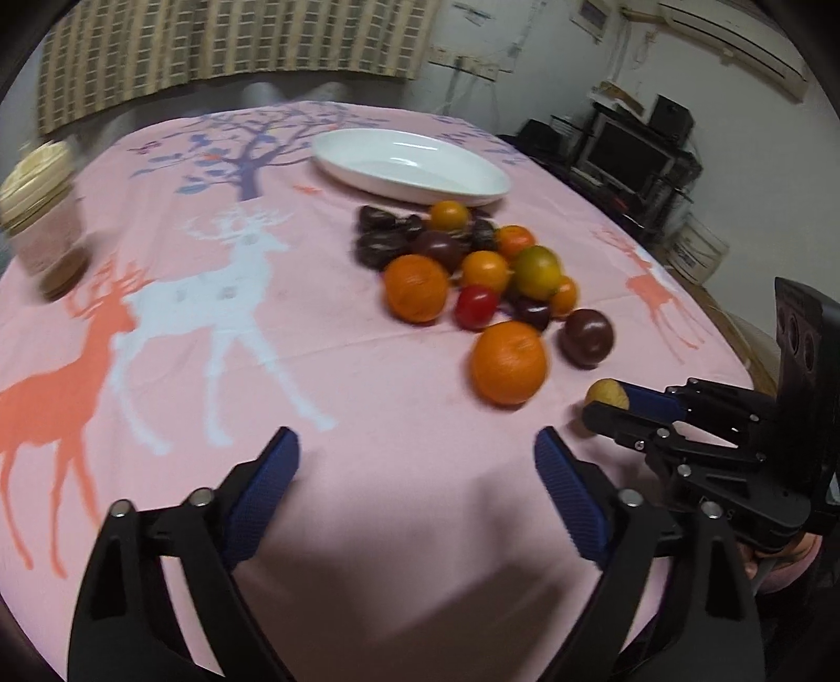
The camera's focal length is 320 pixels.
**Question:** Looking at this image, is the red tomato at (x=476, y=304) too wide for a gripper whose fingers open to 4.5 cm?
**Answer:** nope

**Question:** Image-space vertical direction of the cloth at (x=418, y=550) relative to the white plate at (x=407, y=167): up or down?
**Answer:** down

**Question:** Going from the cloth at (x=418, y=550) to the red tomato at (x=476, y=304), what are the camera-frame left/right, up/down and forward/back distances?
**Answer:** 4 cm to the right, then 11 cm up, then 8 cm forward

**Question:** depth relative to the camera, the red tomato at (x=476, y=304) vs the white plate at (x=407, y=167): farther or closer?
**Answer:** closer

